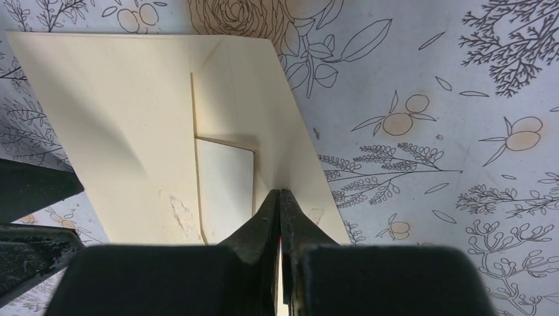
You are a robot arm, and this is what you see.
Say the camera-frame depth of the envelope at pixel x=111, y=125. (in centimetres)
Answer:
14.8
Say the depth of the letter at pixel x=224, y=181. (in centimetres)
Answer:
15.3
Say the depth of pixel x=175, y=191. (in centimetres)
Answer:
16.6
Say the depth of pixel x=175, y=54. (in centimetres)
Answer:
12.0
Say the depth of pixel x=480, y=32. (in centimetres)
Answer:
9.4
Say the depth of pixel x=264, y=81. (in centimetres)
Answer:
11.9
